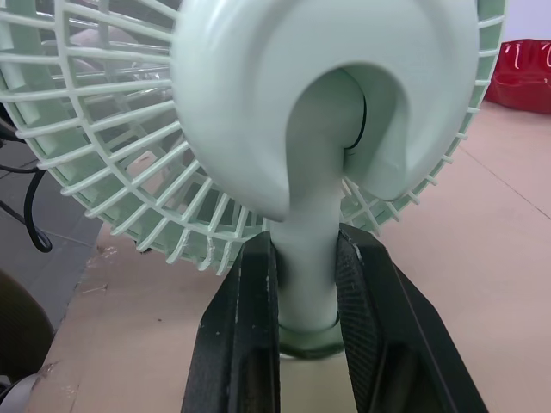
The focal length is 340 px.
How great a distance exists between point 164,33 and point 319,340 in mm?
88

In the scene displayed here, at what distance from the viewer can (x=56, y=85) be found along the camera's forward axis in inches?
2.99

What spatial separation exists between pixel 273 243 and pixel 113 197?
0.134ft

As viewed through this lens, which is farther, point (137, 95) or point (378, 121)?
point (137, 95)

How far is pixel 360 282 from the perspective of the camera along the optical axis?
6.8 cm

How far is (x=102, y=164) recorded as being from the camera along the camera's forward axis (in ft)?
0.27

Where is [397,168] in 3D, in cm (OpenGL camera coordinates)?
(2.2, 0.7, -6.2)

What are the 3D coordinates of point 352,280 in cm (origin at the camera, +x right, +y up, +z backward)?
(1.6, -1.6, -7.2)

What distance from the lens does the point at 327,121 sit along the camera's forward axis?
6.5cm

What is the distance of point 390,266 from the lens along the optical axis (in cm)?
7.0

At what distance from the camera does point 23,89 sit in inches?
2.92

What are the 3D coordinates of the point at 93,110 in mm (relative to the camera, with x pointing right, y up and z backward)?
(-45, 23, -80)

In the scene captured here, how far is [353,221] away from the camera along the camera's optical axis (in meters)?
0.11

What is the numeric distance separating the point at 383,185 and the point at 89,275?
28.0 cm

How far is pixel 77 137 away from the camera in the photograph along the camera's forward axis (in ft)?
0.26

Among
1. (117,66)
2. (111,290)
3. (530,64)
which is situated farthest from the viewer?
(530,64)

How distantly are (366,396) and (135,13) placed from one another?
3.62 inches

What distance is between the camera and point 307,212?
77mm

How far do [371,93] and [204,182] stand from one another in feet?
0.17

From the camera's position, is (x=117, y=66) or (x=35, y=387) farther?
(x=35, y=387)

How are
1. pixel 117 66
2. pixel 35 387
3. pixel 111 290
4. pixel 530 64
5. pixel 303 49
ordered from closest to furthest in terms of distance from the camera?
pixel 303 49, pixel 117 66, pixel 35 387, pixel 111 290, pixel 530 64

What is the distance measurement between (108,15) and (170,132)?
28mm
